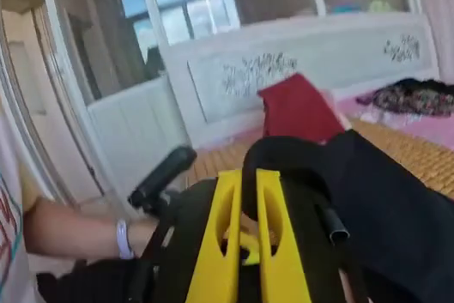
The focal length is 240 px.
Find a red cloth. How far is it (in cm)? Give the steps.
Location: (293, 107)
Opposite edges: (263, 129), (325, 100)
Apparent span = √((325 - 263)² + (129 - 100)²) = 68 px
Real span ≈ 21.5 cm
Distance from the camera = focal length · real span / apparent span = 240 · 21.5 / 68 = 75.9 cm
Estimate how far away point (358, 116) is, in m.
0.990
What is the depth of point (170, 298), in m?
0.061
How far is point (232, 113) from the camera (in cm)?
108.6
